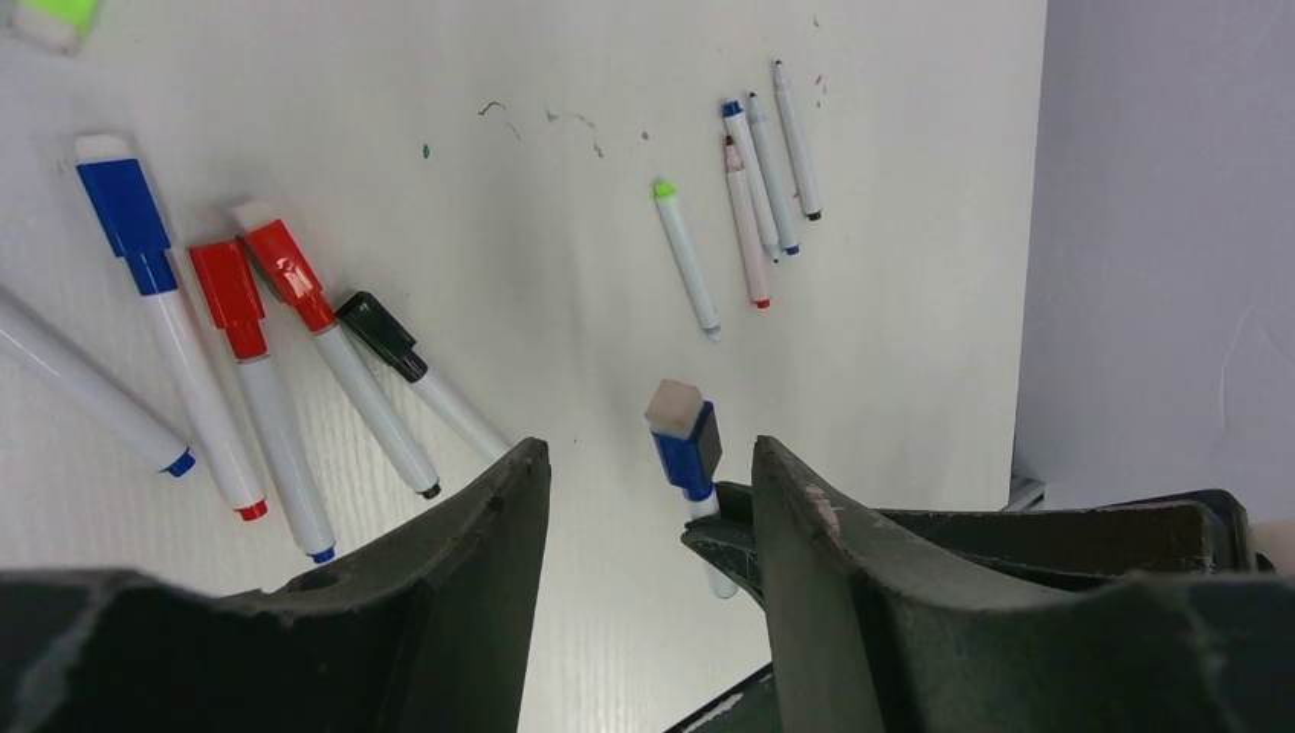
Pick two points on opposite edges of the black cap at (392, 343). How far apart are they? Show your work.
True size ≈ 3.5 cm
Opposite edges: (348, 299), (424, 375)
Size in the image = √((424 - 348)² + (375 - 299)²) = 107 px
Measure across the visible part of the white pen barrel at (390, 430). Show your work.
True size ≈ 6.6 cm
Opposite edges: (324, 330), (429, 489)
Size in the image = √((429 - 324)² + (489 - 330)²) = 191 px
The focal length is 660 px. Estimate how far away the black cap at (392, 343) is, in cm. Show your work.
Distance = focal length · true size / size in the image = 660 · 3.5 / 107 = 21.6 cm
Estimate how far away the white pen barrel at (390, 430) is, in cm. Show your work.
Distance = focal length · true size / size in the image = 660 · 6.6 / 191 = 22.8 cm
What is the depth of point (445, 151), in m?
0.23
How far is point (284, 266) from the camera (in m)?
0.19
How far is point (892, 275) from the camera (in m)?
0.43
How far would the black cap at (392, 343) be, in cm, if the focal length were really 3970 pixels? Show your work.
Distance = focal length · true size / size in the image = 3970 · 3.5 / 107 = 129.9 cm
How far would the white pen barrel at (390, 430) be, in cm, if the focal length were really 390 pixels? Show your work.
Distance = focal length · true size / size in the image = 390 · 6.6 / 191 = 13.5 cm
